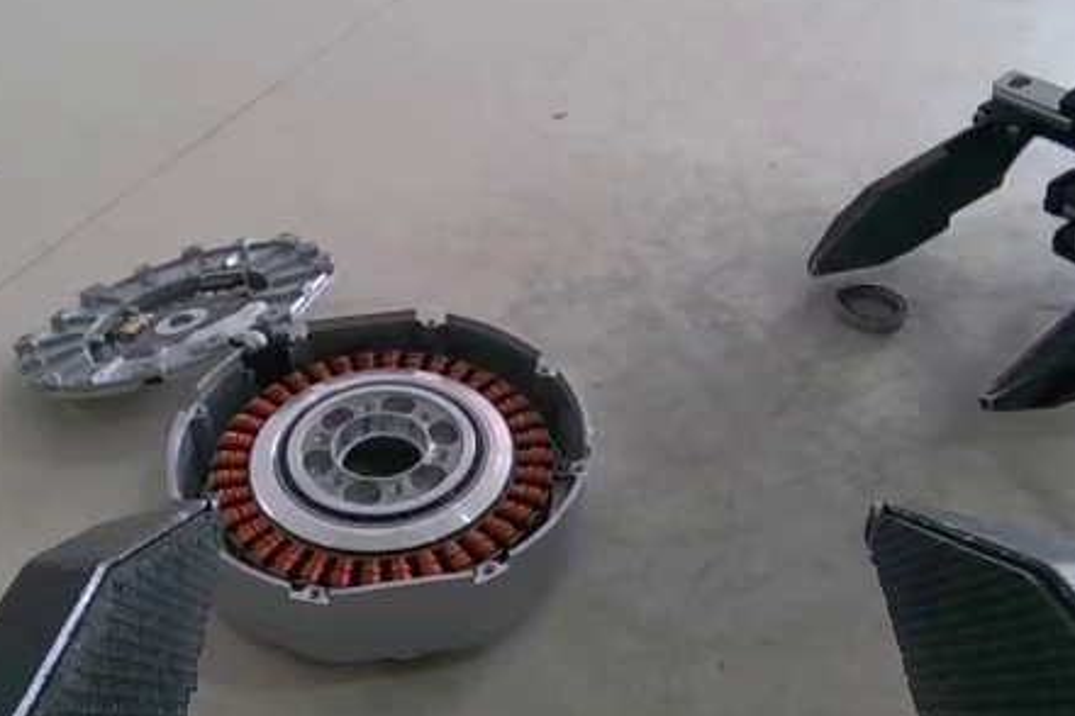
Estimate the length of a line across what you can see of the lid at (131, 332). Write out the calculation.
Real size ≈ 9.0 cm
Edges: (23, 375), (327, 256)
Size in the image = sqrt((327 - 23)^2 + (375 - 256)^2) = 326 px
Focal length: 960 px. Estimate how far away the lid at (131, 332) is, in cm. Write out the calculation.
Depth = focal length * real size / size in the image = 960 * 9.0 / 326 = 26.5 cm
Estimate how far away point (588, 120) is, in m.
0.386
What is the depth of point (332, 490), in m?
0.208
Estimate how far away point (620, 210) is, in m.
0.333
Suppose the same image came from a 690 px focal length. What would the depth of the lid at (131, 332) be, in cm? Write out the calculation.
Depth = focal length * real size / size in the image = 690 * 9.0 / 326 = 19.0 cm
